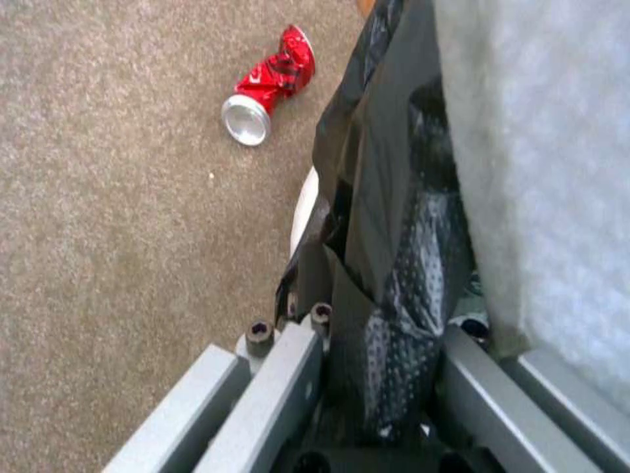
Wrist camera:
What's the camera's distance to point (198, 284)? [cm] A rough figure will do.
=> 32 cm.
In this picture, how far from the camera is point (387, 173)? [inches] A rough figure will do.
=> 3 in.
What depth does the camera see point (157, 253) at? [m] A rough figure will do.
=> 0.32 m.
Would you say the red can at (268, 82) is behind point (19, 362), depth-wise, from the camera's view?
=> Yes.
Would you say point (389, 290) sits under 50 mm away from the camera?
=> No.
